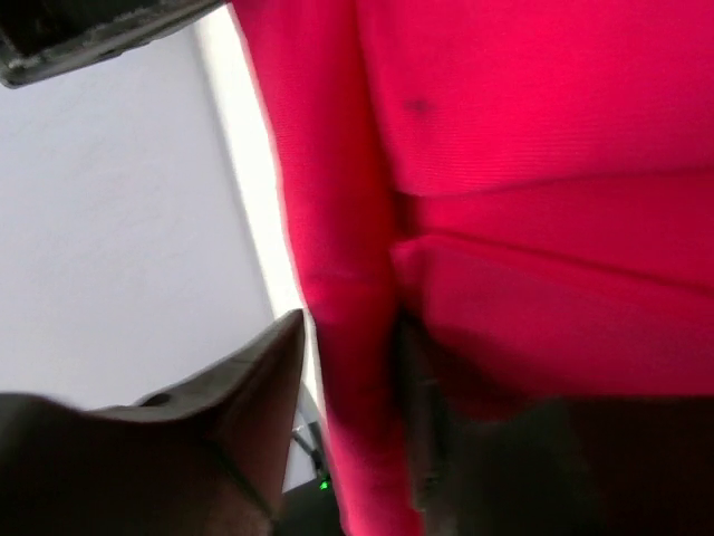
the surface at (275, 398) depth: 10.1 cm
the surface at (672, 257) depth estimate: 6.3 cm
the surface at (645, 312) distance from viewpoint: 6.8 cm
depth offset the surface at (52, 59) relative to the surface at (443, 393): 3.5 cm
